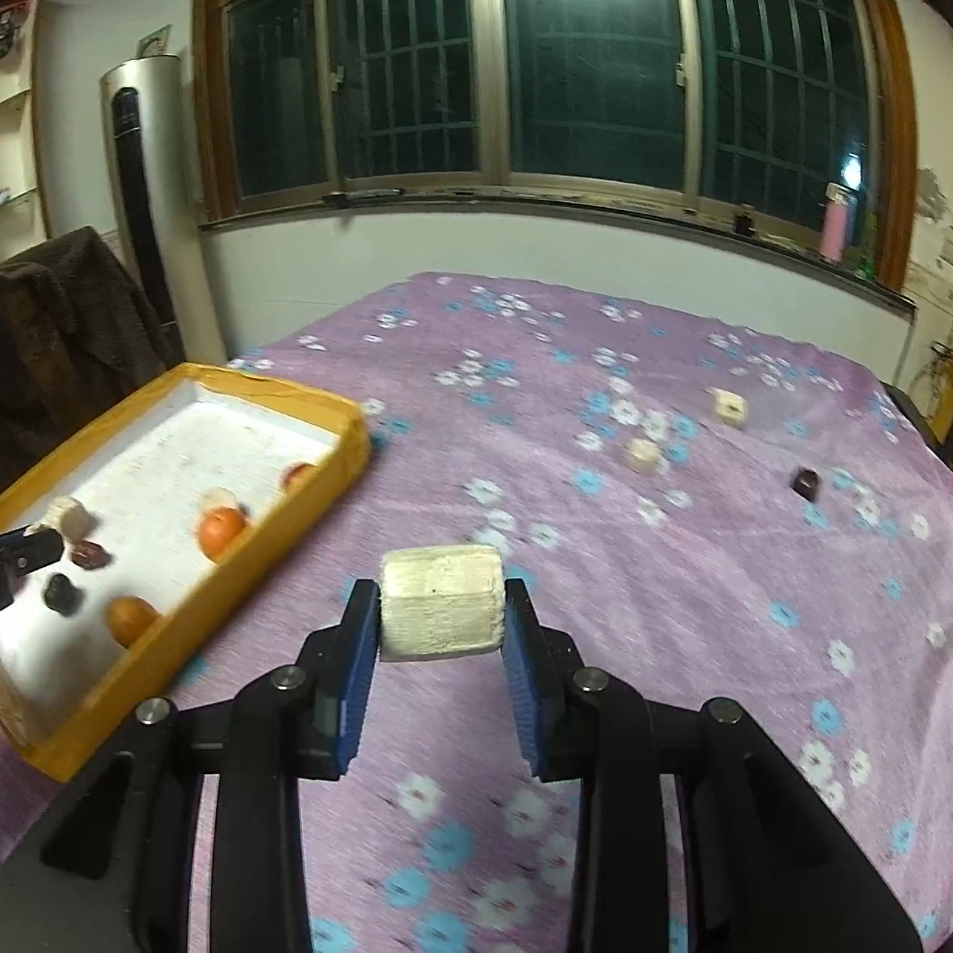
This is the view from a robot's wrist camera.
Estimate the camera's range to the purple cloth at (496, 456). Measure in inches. Along the camera's viewing axis, the purple cloth at (496, 456) is 13.3 inches out.
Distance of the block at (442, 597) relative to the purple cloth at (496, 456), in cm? A straight line from the purple cloth at (496, 456) to the block at (442, 597) would be 24.1 centimeters long.
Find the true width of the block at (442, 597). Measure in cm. The breadth of the block at (442, 597) is about 2.9 centimeters.
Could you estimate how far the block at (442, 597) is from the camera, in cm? Looking through the camera, the block at (442, 597) is about 10.4 centimeters away.
